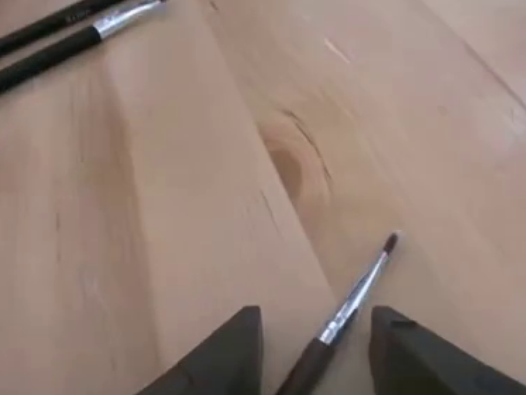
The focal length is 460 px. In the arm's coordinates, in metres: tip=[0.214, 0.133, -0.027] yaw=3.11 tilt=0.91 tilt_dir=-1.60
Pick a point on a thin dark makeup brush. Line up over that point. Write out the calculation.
Thin dark makeup brush: pixel (332, 332)
Spot straight below the gripper: (319, 327)
Error right in the image ≈ 0.003 m
Error up in the image ≈ -0.003 m
Image right, in the arm's axes = (cos(yaw), sin(yaw)) = (cos(3.11), sin(3.11)) = (-1.000, 0.032)
Image up, in the arm's axes = (-sin(yaw), cos(yaw)) = (-0.032, -1.000)
Move = error right × image right + error up × image up = 0.003 × (-1.000, 0.032) + (-0.003) × (-0.032, -1.000) = (-0.003, 0.003) m
Goal = tip + move = (0.214, 0.133) + (-0.003, 0.003) = (0.211, 0.136) m
Length of the move = √((-0.003)² + 0.003²) = 0.004 m
Already lined up (within 0.02 m)? 0.004 < 0.02, so yes
